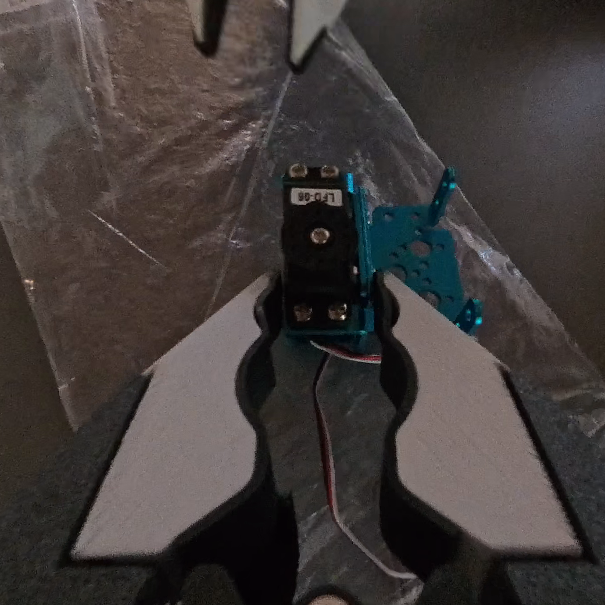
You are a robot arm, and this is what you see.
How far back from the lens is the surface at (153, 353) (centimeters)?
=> 16.6 centimeters.
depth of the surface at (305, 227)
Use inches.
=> 5.1 inches.
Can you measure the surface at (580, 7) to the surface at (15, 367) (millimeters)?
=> 346 millimeters.
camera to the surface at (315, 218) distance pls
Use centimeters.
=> 13.2 centimeters.
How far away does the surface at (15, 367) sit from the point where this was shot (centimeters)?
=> 16.1 centimeters.
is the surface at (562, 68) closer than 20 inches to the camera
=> Yes.
